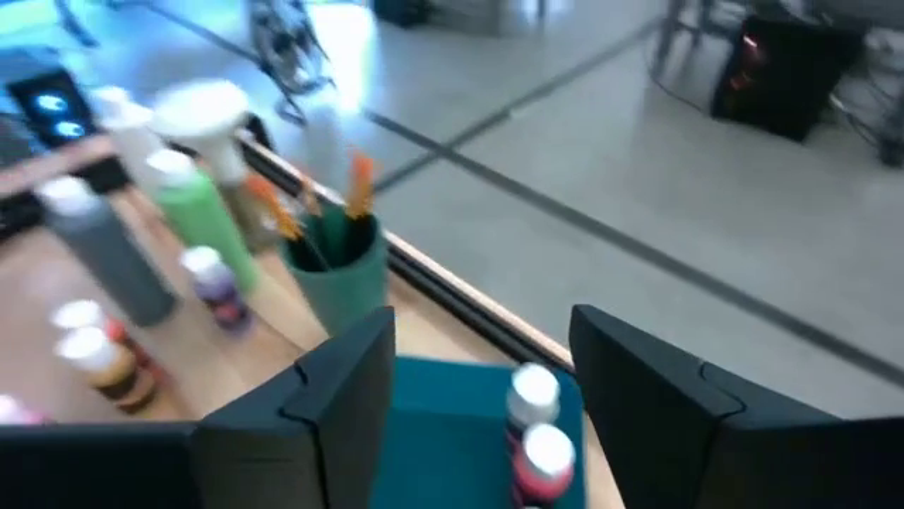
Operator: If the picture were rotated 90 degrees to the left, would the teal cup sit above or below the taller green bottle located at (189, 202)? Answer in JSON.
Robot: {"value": "above"}
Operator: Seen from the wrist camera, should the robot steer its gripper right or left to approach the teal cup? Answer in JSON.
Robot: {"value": "left"}
